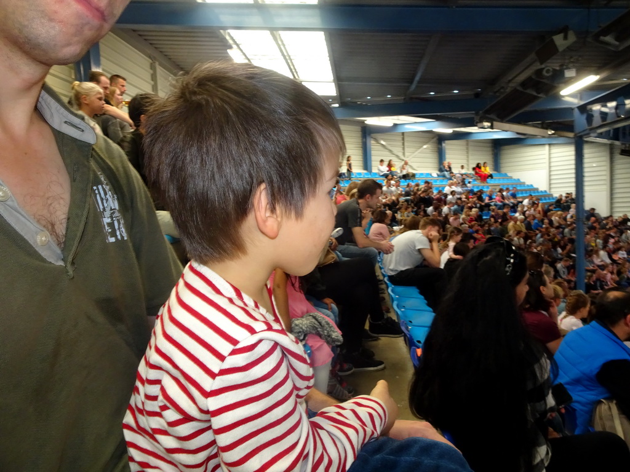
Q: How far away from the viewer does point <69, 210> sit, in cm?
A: 147.9 cm.
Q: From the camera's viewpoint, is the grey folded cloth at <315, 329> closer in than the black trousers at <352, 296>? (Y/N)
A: Y.
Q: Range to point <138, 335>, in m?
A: 1.552 m.
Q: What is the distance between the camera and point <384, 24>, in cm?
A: 477.0 cm.
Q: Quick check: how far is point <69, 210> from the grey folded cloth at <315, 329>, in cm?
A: 130.1 cm.
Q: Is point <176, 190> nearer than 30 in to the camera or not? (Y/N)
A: N.
